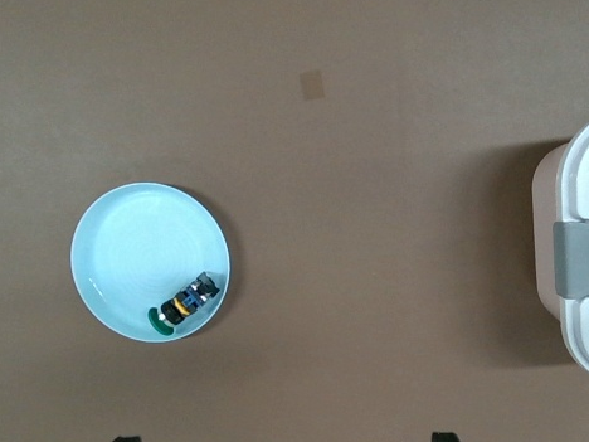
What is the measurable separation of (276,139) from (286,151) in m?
0.02

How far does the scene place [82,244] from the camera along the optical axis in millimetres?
579

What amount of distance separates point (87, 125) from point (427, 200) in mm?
396

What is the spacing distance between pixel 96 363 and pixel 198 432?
0.500ft

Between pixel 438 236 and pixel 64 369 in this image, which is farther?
pixel 64 369

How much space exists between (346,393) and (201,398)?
17.8cm

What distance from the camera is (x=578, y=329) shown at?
0.39 metres

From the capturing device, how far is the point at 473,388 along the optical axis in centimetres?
55.5

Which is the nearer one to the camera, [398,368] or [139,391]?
[398,368]

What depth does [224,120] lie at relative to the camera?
0.56 meters

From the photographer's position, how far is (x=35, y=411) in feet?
2.02

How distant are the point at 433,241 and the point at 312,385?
224mm

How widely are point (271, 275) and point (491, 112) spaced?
305mm

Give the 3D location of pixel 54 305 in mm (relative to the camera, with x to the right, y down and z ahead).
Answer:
(-291, 104, 601)

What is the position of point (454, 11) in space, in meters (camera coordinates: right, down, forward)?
(0.171, -0.221, 0.525)

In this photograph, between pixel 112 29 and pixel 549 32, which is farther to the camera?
pixel 112 29

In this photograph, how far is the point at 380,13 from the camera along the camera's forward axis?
21.00 inches

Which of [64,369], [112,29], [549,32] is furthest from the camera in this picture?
[64,369]

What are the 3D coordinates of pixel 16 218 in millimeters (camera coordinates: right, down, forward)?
(-329, -2, 596)

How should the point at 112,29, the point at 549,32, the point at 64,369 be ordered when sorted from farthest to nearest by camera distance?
the point at 64,369 → the point at 112,29 → the point at 549,32

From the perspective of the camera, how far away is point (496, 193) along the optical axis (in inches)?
21.08

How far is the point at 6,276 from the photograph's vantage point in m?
0.60

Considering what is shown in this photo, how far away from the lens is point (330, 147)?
551 mm
